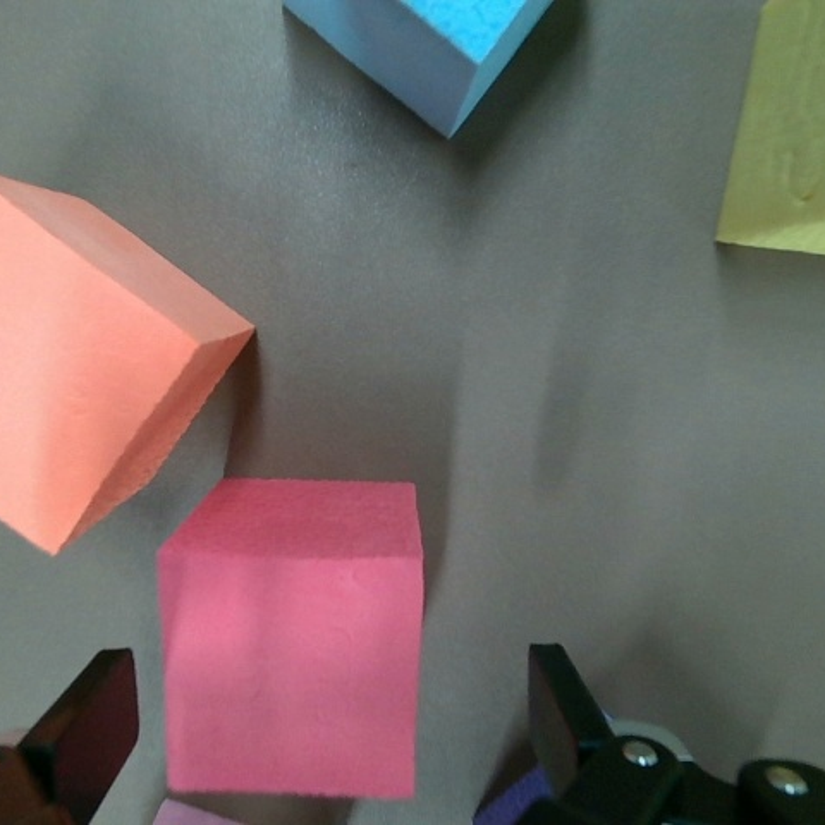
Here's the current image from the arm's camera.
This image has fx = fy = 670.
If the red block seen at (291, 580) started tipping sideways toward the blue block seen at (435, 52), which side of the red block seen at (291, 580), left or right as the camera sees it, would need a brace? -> Right
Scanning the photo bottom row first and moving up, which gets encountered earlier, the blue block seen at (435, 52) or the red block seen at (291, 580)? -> The red block
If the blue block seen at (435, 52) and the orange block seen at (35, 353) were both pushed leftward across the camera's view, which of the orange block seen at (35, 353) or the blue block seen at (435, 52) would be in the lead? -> The orange block
